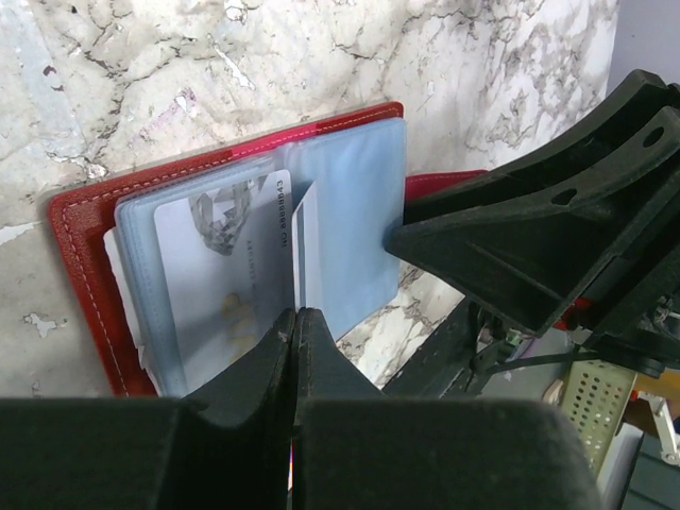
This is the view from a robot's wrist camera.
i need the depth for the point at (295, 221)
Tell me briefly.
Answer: Depth: 163 millimeters.
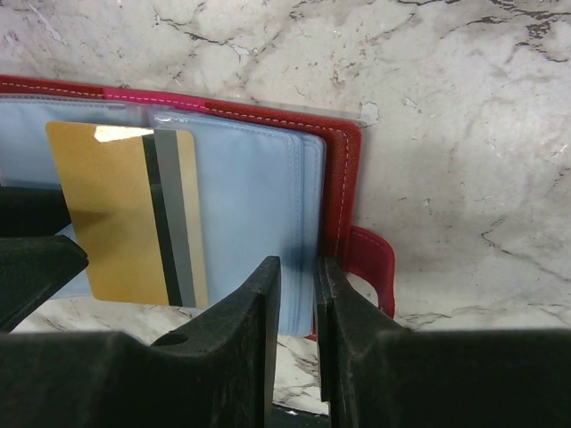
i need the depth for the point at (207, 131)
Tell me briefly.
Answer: Depth: 139 millimeters.
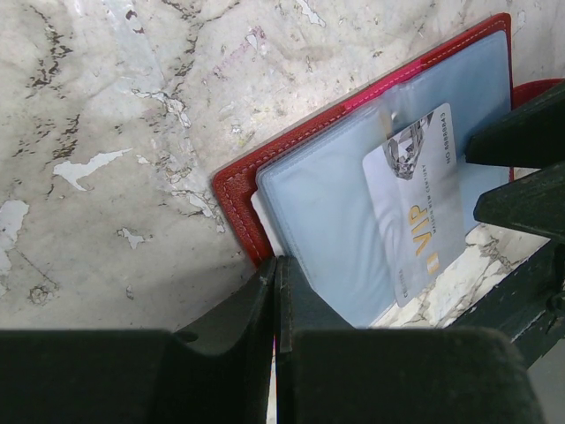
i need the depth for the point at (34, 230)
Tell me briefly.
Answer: Depth: 109 millimeters.
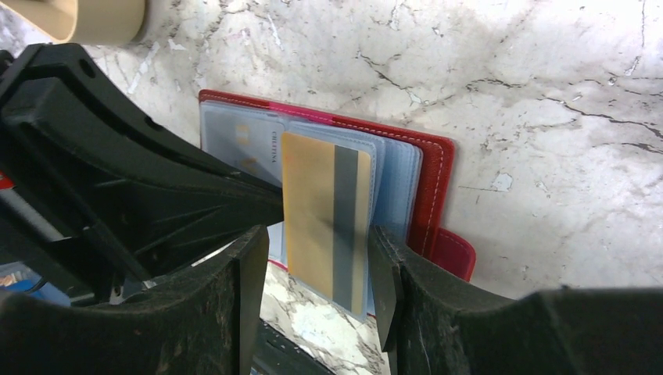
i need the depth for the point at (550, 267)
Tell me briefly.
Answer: Depth: 131 millimeters.
